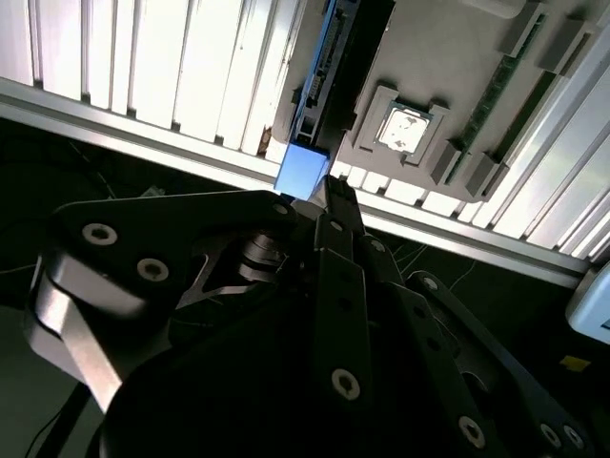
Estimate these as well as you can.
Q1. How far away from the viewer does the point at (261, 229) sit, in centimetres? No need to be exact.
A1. About 11 cm.

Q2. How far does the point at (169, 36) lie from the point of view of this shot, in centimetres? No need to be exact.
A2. About 30 cm.

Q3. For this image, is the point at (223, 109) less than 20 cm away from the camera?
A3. No.

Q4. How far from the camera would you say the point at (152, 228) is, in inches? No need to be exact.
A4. About 3 in.

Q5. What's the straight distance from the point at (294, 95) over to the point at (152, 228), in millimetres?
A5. About 249 mm.

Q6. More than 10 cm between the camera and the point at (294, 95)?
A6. Yes.

